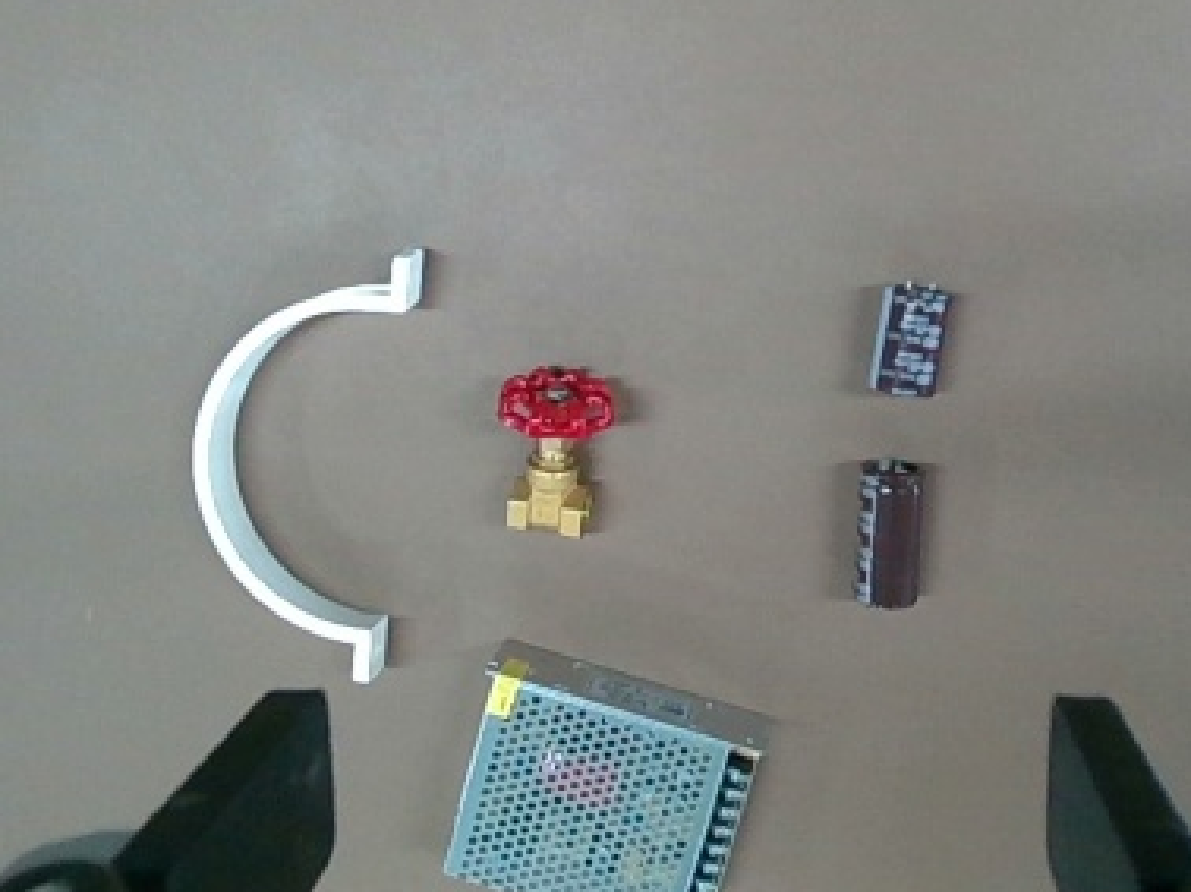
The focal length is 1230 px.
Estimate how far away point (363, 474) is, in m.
0.573
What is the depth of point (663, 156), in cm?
55.3
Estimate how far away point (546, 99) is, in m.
0.553
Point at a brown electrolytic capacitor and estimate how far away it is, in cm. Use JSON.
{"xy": [893, 483], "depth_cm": 53.4}
